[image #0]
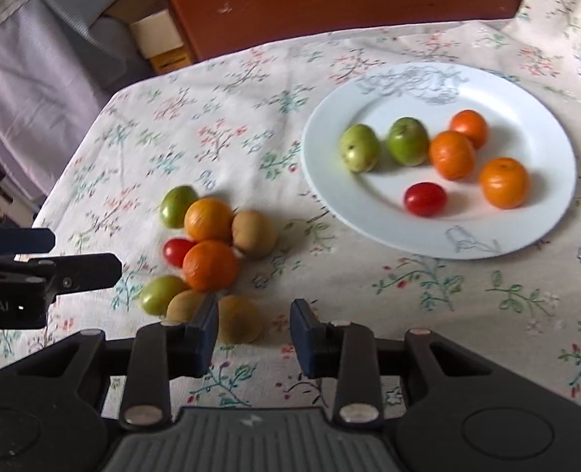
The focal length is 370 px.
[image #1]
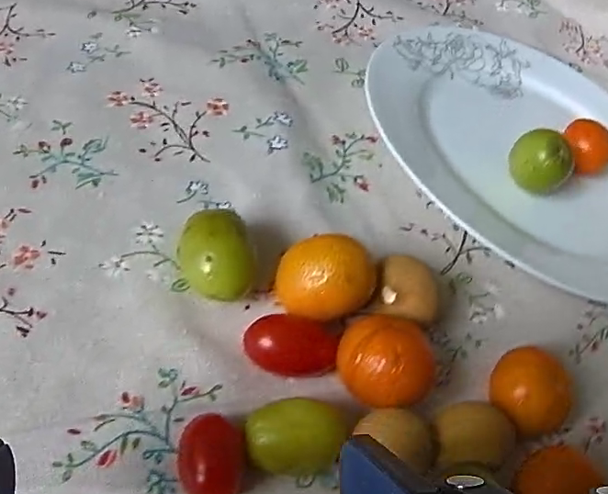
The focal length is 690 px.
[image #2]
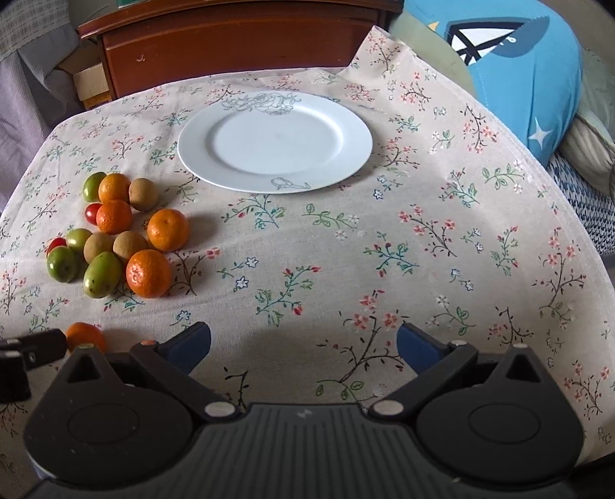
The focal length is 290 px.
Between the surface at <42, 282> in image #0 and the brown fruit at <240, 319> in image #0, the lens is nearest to the surface at <42, 282> in image #0.
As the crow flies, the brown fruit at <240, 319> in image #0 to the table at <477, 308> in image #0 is 12.6 cm.
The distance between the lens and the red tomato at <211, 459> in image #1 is 18.3 cm.
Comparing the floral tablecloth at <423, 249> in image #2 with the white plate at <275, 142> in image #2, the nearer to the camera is the floral tablecloth.
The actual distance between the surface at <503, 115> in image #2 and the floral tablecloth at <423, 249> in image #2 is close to 15.3 cm.
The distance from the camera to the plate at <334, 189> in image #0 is 23.0 cm.
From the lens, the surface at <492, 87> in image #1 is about 38.2 cm away.
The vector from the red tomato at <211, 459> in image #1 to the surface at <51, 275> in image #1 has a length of 9.1 cm.
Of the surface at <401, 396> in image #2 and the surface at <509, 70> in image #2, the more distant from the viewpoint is the surface at <509, 70> in image #2.
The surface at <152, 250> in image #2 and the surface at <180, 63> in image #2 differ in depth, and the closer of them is the surface at <152, 250> in image #2.
